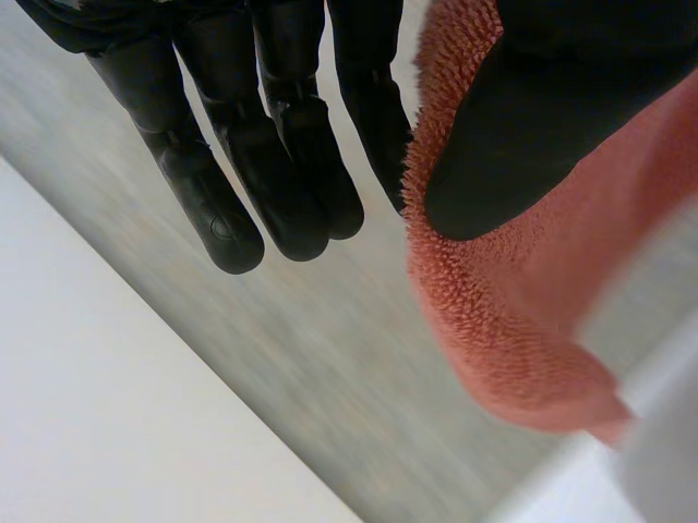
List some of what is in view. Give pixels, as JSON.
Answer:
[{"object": "towel", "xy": [502, 316]}]

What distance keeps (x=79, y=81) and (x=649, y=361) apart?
891 mm

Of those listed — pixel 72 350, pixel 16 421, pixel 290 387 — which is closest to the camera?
pixel 16 421

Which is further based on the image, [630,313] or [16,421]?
[630,313]

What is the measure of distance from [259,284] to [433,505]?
0.37 m

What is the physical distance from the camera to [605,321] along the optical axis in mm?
513

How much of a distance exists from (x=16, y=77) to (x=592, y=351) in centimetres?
94.5

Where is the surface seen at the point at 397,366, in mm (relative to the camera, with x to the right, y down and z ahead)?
(62, 133, 560)

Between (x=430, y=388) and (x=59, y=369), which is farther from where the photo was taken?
(x=430, y=388)

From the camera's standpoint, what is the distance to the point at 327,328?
0.58m

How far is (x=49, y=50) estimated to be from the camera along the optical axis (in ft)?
2.23

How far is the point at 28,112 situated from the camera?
68.3cm

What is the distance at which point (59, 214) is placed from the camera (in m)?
0.67

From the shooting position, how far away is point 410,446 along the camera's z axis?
554mm

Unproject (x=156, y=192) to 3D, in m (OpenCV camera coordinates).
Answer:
(-0.287, -0.108, 0.633)

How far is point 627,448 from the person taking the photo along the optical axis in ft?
1.62

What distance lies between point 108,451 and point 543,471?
0.49 metres

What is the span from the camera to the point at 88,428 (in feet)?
1.40
